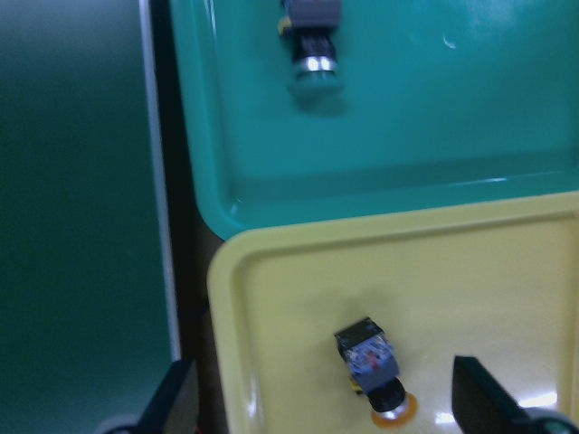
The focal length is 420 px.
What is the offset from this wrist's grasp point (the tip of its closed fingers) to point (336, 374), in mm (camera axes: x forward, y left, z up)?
(175, -23, -68)

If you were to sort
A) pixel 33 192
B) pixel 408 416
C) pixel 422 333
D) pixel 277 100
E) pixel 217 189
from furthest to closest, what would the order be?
pixel 422 333
pixel 408 416
pixel 277 100
pixel 217 189
pixel 33 192

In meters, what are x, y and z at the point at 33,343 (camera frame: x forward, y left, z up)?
(0.223, 0.141, -0.069)

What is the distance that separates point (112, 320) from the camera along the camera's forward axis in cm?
22.8

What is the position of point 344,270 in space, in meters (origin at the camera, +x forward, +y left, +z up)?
(0.318, -0.037, -0.043)

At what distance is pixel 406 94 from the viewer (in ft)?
0.997

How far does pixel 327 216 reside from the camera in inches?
11.38

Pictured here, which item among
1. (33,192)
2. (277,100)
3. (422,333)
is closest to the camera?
(33,192)

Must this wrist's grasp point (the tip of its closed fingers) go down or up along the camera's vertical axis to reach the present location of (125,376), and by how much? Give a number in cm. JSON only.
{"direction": "down", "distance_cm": 3.2}

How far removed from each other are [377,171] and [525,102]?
128 millimetres

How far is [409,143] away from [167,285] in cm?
19.7

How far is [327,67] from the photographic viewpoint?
260 millimetres

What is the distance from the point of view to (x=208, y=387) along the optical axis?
12.58 inches

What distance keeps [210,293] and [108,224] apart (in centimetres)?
8.5

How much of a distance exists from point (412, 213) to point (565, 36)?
0.187 meters

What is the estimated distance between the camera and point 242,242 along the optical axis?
27.3 centimetres

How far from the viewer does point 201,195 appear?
10.49 inches

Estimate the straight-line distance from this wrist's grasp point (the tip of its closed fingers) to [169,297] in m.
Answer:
0.111

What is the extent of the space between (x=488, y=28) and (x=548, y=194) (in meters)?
0.130

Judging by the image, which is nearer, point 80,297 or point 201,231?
point 80,297

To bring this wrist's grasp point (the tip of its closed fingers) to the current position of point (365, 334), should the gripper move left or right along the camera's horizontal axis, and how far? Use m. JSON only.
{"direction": "right", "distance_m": 0.042}

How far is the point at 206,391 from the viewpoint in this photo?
12.57 inches

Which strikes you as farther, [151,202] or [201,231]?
[201,231]

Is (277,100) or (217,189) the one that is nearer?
(217,189)

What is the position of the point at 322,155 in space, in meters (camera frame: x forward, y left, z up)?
(0.302, -0.020, 0.042)

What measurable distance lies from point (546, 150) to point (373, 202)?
150 millimetres

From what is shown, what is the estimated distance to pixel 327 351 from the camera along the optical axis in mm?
329
